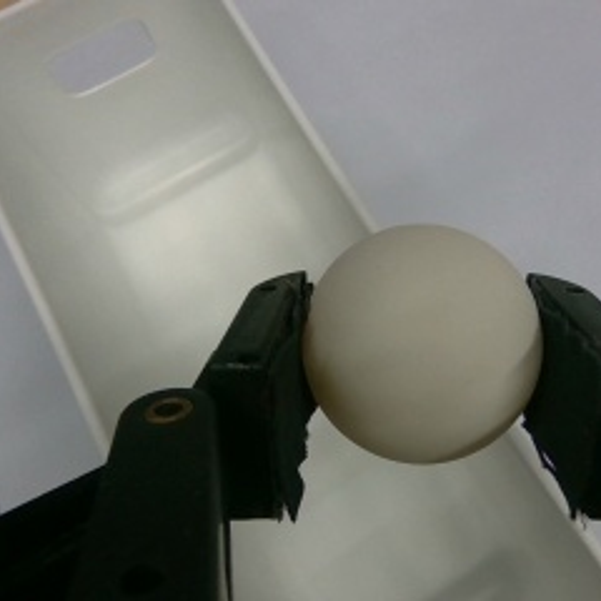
- the smooth cream ball at (421, 334) span across (cm): 4
- the smooth cream ball at (421, 334) depth value (cm): 8
